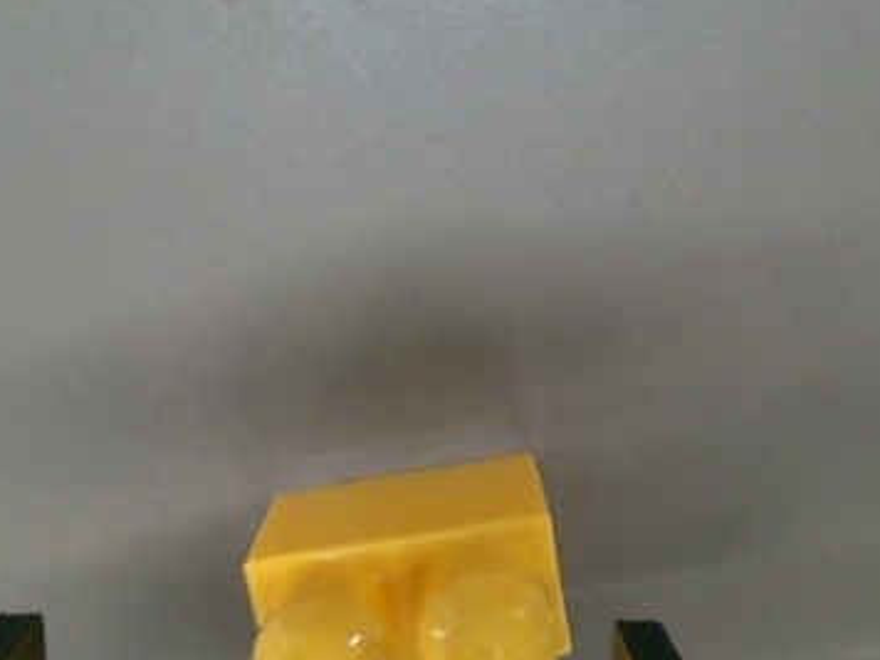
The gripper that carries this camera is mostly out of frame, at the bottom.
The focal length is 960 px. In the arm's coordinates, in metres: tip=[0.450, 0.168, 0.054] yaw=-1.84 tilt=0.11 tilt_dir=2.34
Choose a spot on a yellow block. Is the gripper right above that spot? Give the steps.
Yellow block: pixel (406, 587)
Where the gripper would land: (344, 586)
Error right in the picture ≈ 0.012 m
Error up in the picture ≈ -0.002 m
Picture right, in the arm's axes = (cos(yaw), sin(yaw)) = (cos(-1.84), sin(-1.84)) = (-0.266, -0.964)
Picture up, in the arm's axes = (-sin(yaw), cos(yaw)) = (0.964, -0.266)
Move = error right × picture right + error up × picture up = 0.012 × (-0.266, -0.964) + (-0.002) × (0.964, -0.266) = (-0.005, -0.011) m
New position = tip + move = (0.450, 0.168) + (-0.005, -0.011) = (0.445, 0.157) m
Distance to move = √((-0.005)² + (-0.011)²) = 0.012 m
Lined up (within 0.02 m)? 0.012 < 0.02, so yes
